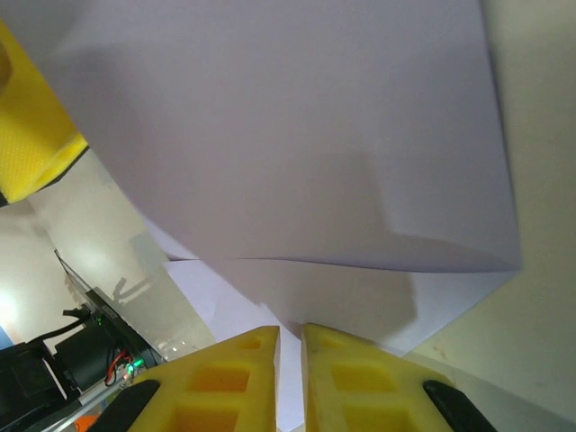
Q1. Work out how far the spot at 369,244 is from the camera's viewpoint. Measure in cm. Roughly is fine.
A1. roughly 6 centimeters

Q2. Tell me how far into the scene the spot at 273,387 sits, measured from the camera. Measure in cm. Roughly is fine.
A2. roughly 7 centimeters

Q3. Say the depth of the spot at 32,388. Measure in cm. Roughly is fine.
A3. roughly 35 centimeters

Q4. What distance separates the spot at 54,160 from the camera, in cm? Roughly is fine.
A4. roughly 11 centimeters

